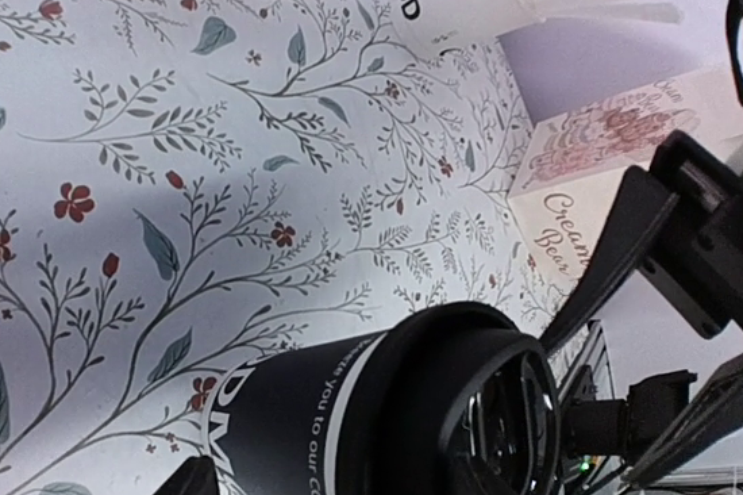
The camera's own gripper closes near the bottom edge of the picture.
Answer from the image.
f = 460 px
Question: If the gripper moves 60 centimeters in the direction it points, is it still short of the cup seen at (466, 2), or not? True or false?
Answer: false

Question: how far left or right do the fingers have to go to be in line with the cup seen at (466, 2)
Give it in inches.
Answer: I'd say 4 inches right.

